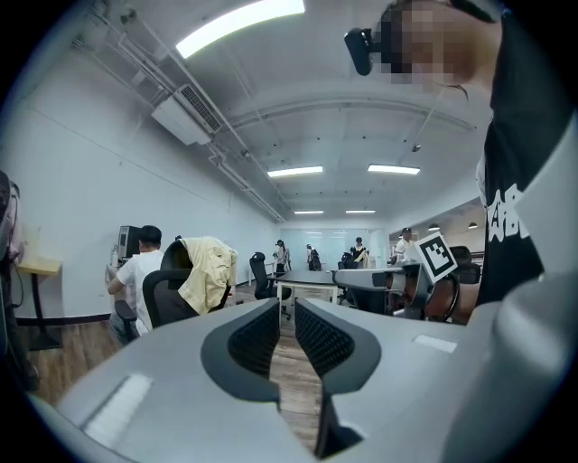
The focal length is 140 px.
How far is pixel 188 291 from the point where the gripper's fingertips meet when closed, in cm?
54.1

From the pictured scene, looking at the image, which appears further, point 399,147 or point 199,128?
point 399,147

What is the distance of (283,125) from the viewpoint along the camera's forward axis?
2395mm

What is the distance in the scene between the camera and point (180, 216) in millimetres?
2113

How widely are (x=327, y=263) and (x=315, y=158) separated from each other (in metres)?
4.01

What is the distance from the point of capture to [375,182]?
167.86 inches

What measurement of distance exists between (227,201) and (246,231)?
1282mm

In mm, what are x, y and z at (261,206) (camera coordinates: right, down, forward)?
(-1032, -974, 5008)

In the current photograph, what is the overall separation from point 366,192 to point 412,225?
87.35 inches

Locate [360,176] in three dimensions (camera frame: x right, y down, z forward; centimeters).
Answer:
(241.9, -188.0, 409.8)

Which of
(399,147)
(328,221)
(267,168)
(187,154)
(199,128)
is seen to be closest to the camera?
(199,128)

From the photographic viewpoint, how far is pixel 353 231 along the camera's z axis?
18.240ft

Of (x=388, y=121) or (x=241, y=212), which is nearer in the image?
(x=388, y=121)

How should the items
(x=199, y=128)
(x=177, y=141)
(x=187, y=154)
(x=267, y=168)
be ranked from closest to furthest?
(x=199, y=128), (x=177, y=141), (x=187, y=154), (x=267, y=168)

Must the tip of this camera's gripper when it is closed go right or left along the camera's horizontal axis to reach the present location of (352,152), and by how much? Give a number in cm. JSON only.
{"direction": "right", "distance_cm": 164.4}

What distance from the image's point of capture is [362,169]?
3.71m

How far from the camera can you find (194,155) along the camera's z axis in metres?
2.26

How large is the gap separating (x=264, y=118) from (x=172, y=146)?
1.72 m

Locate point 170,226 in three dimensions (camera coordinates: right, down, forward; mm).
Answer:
(-2053, -104, 1923)

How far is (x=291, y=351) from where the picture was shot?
4.010 ft

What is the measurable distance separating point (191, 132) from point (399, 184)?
6104mm

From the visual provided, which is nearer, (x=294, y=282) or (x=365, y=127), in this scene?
(x=294, y=282)

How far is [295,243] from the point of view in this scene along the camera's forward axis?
19.687ft

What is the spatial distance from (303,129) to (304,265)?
16.023ft

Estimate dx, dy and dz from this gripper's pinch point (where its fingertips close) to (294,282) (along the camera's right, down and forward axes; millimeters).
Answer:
(66, 576, 1542)

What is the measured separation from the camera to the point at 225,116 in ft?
6.20

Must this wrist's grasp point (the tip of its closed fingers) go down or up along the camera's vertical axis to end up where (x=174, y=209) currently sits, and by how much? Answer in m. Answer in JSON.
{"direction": "up", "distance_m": 0.465}
